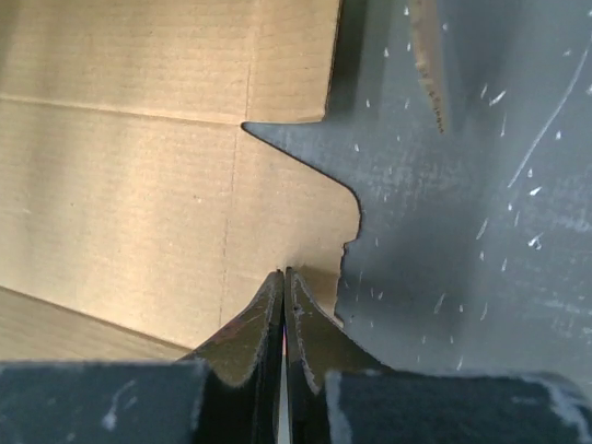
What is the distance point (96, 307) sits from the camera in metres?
0.188

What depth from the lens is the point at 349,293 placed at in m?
0.146

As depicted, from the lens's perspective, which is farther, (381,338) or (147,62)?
(147,62)

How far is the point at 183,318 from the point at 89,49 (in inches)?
4.67

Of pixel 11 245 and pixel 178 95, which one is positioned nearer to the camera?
pixel 178 95

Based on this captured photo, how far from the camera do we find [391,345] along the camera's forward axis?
14.2cm

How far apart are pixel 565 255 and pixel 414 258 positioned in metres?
0.041

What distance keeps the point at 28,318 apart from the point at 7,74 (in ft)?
0.374

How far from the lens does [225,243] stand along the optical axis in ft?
0.529

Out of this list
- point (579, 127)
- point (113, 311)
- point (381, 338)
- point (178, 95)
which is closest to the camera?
point (579, 127)

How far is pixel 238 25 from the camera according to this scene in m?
0.151

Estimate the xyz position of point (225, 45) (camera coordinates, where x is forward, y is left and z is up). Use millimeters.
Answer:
(154, 25, 64)

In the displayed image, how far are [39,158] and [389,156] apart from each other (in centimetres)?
15.7

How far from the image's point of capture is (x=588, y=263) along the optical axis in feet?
0.378

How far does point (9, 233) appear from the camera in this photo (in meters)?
0.204

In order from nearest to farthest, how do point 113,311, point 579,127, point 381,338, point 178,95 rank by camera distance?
point 579,127 < point 381,338 < point 178,95 < point 113,311

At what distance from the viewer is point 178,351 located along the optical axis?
0.566ft

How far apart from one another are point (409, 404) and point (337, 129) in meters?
0.118

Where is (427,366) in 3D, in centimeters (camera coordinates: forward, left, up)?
(13.7, -4.2, -4.7)

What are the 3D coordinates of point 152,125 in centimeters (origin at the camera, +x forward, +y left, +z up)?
(16.9, 5.7, 3.8)

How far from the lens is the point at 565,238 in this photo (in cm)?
11.7

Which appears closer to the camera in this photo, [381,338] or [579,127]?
[579,127]

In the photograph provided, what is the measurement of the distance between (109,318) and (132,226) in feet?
0.142
